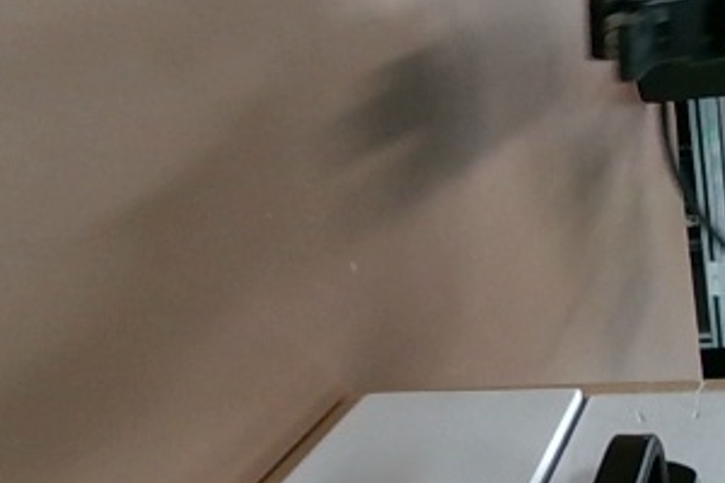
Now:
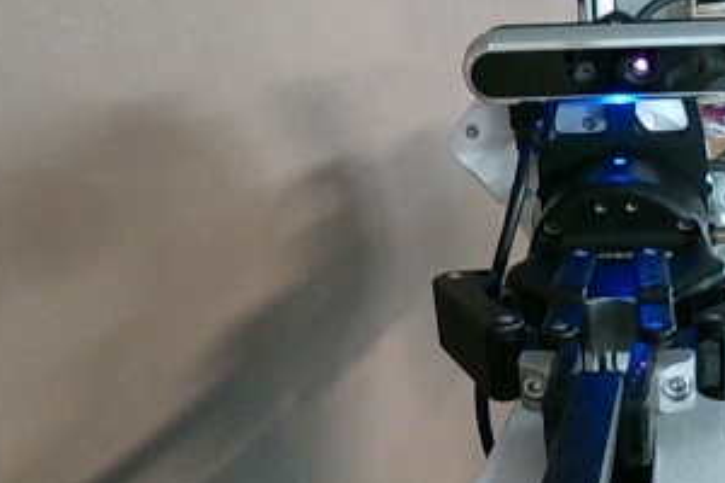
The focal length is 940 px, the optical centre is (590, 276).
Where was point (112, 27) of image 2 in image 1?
out of view
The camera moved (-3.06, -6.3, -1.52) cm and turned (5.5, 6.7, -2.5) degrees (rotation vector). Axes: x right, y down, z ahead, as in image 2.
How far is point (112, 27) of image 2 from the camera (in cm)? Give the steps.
In image 1: out of view, so can't triangulate
Estimated depth ≈ 30.4 cm
